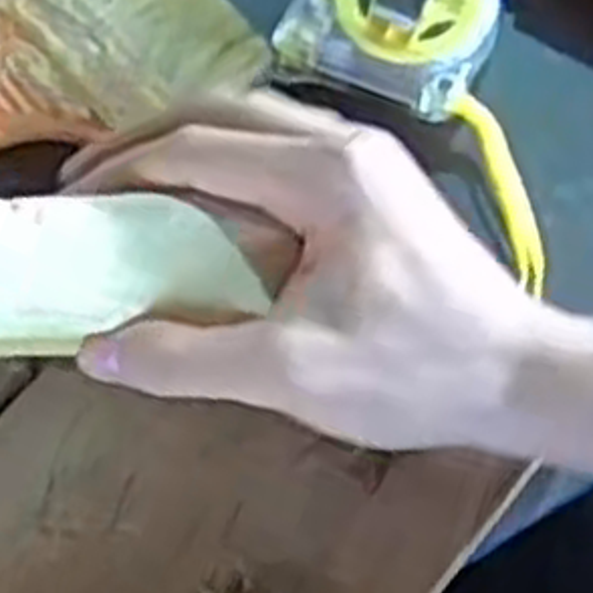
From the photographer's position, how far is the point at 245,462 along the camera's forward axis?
0.450 m

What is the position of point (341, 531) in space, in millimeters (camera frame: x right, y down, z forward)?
(14, 73, 444)

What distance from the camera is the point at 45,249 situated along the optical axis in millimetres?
402

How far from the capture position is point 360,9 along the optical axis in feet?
1.701

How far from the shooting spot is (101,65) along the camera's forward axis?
20.72 inches

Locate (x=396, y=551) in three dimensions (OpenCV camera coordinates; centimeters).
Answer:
(3.1, 7.9, 44.0)

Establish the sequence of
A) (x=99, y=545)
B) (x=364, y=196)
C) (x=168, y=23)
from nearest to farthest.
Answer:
(x=364, y=196) → (x=99, y=545) → (x=168, y=23)

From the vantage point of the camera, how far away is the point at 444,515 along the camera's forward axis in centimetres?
44.3

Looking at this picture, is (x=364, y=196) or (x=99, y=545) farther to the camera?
(x=99, y=545)

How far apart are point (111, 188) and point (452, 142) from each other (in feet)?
0.520

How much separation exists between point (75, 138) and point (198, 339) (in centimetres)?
15.1

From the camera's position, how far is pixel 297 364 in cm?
39.2

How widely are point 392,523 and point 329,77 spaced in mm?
171

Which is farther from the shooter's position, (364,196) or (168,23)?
(168,23)

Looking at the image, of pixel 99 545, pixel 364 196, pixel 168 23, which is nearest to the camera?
pixel 364 196

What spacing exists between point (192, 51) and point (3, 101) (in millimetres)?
70

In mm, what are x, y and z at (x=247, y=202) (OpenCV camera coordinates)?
(-14, -26, 411)

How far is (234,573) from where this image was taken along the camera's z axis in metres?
0.439

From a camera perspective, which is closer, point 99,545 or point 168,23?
point 99,545

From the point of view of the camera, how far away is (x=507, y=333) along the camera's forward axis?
0.399m

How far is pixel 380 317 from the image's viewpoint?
15.37 inches
